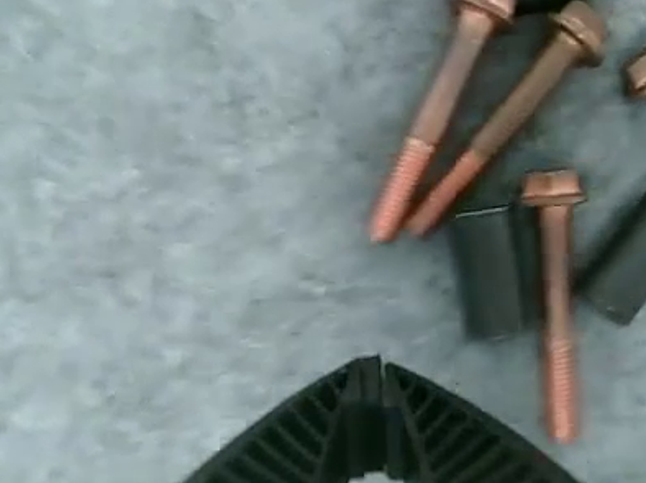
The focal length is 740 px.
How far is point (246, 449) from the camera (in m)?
0.106
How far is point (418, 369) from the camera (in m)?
0.208
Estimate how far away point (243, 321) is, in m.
0.205
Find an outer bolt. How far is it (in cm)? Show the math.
Position in the image: (555, 192)
Edge pixels: (553, 172), (553, 439)
Apparent span = 439 - 172 = 267 px
Actual span ~ 7.4 cm
Distance = focal length * actual span / apparent span = 740 * 7.4 / 267 = 20.5 cm
